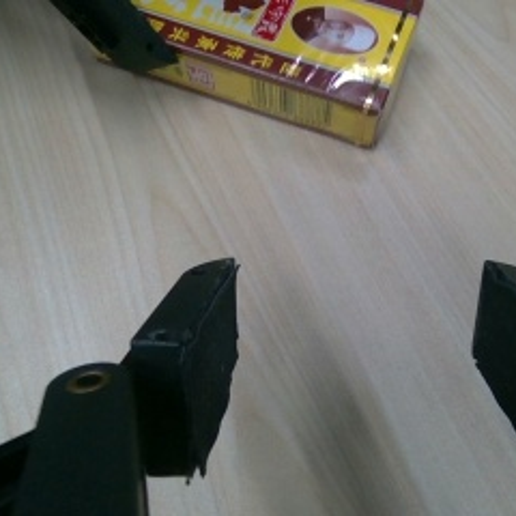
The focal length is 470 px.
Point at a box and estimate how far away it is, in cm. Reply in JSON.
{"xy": [299, 59], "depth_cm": 16.8}
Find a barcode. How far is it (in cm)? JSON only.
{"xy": [304, 108], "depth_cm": 17.3}
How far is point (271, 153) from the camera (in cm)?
17.8
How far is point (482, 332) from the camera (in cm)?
10.2
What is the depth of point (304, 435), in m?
0.138
